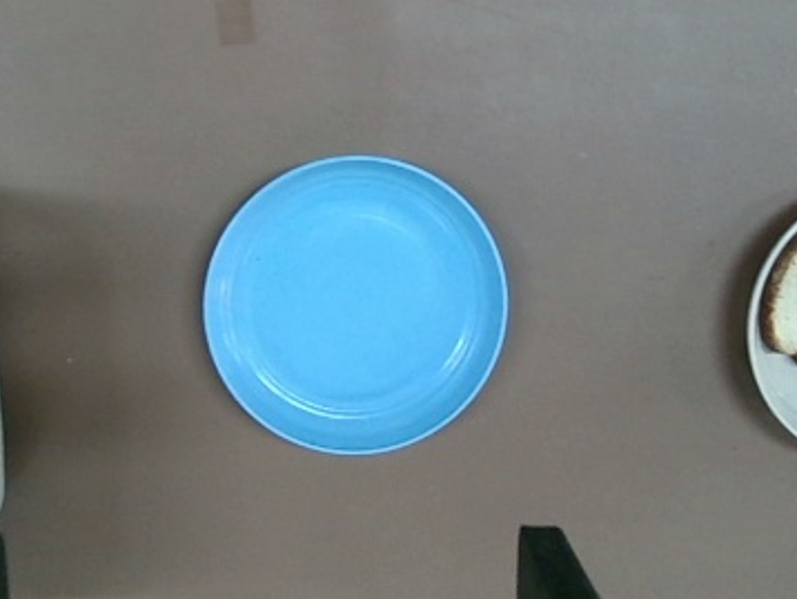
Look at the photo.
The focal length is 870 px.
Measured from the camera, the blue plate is 58.0 centimetres away.
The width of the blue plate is 19.9 centimetres.
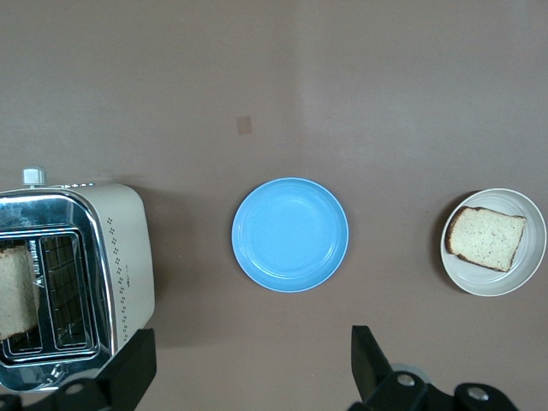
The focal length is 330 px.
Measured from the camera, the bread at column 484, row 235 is 59.0 centimetres away.
